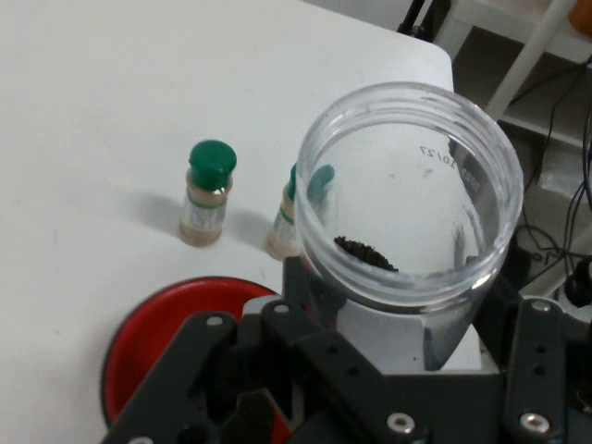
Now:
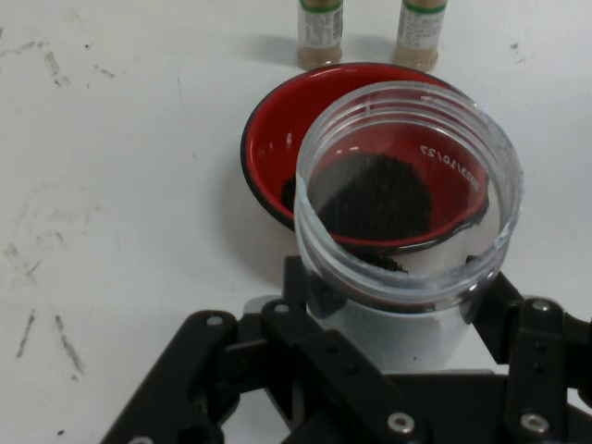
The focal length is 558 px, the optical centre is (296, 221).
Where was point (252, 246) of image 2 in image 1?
out of view
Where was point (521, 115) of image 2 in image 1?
hidden
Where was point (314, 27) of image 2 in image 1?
[198, 216]
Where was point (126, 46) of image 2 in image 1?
[7, 186]
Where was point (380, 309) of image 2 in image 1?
moved
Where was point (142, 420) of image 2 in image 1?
on the gripper
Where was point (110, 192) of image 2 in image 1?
out of view
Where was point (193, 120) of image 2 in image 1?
[64, 288]
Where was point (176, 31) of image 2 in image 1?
[63, 176]
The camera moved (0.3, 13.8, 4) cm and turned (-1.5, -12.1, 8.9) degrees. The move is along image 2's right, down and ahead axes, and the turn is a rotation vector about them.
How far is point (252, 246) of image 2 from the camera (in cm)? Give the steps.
Same point in image 1: out of view, so can't triangulate
Estimated depth ≈ 36.0 cm
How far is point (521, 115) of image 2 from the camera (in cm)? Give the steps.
Same point in image 1: hidden, so can't triangulate
Estimated depth ≈ 43.0 cm
